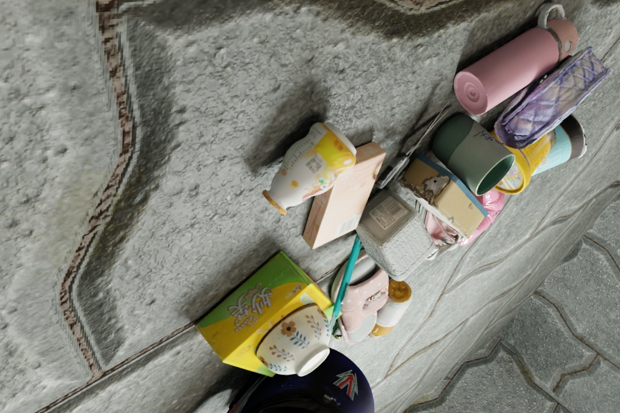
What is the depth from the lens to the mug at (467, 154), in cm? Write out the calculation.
Opposite edges: (441, 124), (500, 181)
Real span parallel to the image plane: about 12.5 cm
Apparent span = sqrt((500 - 441)^2 + (181 - 124)^2) = 82 px
Focal length: about 580 px
Distance = focal length * real span / apparent span = 580 * 12.5 / 82 = 88.4 cm
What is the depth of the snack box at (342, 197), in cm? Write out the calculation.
Opposite edges: (364, 144), (320, 246)
Real span parallel to the image plane: about 15.0 cm
Apparent span = sqrt((364 - 320)^2 + (246 - 144)^2) = 111 px
Distance = focal length * real span / apparent span = 580 * 15.0 / 111 = 78.4 cm
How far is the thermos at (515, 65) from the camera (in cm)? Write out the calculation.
Opposite edges: (460, 105), (569, 20)
Real span parallel to the image plane: about 19.2 cm
Apparent span = sqrt((569 - 460)^2 + (105 - 20)^2) = 138 px
Distance = focal length * real span / apparent span = 580 * 19.2 / 138 = 80.7 cm
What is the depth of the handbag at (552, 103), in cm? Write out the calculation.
Opposite edges: (499, 140), (600, 60)
Real span parallel to the image plane: about 19.9 cm
Apparent span = sqrt((600 - 499)^2 + (140 - 60)^2) = 129 px
Distance = focal length * real span / apparent span = 580 * 19.9 / 129 = 89.5 cm
